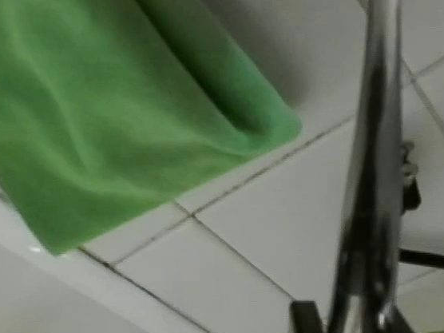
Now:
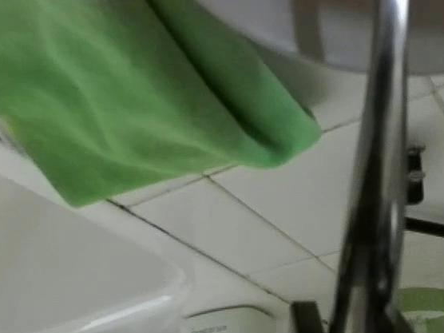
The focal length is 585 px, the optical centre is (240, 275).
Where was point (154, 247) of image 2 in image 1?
[145, 322]
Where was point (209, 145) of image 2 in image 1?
[182, 127]
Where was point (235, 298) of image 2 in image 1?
out of view
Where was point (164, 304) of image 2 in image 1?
out of view
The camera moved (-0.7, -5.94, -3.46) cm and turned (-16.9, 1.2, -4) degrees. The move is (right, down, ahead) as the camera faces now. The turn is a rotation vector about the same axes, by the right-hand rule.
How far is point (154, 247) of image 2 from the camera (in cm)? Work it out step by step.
In image 1: (145, 322)
Lens distortion: small
Corrected for the turn = (145, 322) rotated by (16.9, -1.2, 4) degrees = (133, 140)
Disparity in y = 140 − 247 = -107 px
Pixels from centre = 140 − 275 = -135 px
Depth = (focal length × move down − pixels from centre × move ahead) / disparity = (585 × (-5.94) − (-135) × (-3.46)) / (-107) = (-3474.9 − 467.1) / (-107) = -3942 / (-107) = 36.8 cm
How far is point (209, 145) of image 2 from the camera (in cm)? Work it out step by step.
In image 1: (182, 127)
Lens distortion: small
Corrected for the turn = (182, 127) rotated by (16.9, -1.2, 4) degrees = (179, -83)
Disparity in y = -83 − 145 = -228 px
Pixels from centre = -83 − 275 = -358 px
Depth = (focal length × move down − pixels from centre × move ahead) / disparity = (585 × (-5.94) − (-358) × (-3.46)) / (-228) = (-3474.9 − 1238.68) / (-228) = -4713.58 / (-228) = 20.7 cm
